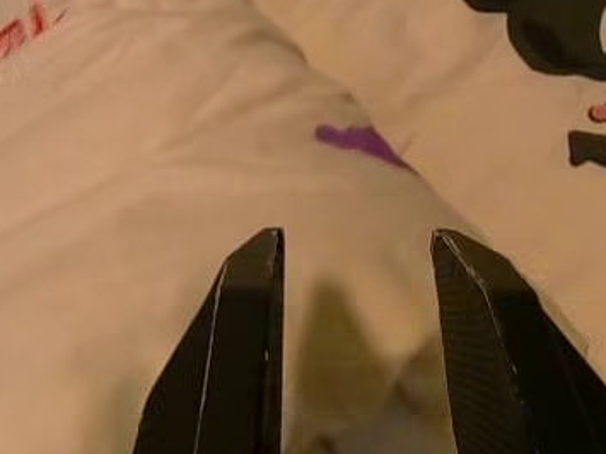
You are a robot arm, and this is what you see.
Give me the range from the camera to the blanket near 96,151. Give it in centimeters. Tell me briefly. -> The blanket near 96,151 has a depth from the camera of 21.8 cm.
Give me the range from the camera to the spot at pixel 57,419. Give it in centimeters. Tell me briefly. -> The spot at pixel 57,419 has a depth from the camera of 13.5 cm.
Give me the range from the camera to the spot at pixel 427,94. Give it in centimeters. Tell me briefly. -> The spot at pixel 427,94 has a depth from the camera of 33.5 cm.
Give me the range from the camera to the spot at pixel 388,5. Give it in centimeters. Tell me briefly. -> The spot at pixel 388,5 has a depth from the camera of 38.8 cm.
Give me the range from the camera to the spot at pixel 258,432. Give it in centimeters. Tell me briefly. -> The spot at pixel 258,432 has a depth from the camera of 7.7 cm.
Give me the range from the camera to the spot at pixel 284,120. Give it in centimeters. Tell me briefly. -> The spot at pixel 284,120 has a depth from the camera of 21.8 cm.
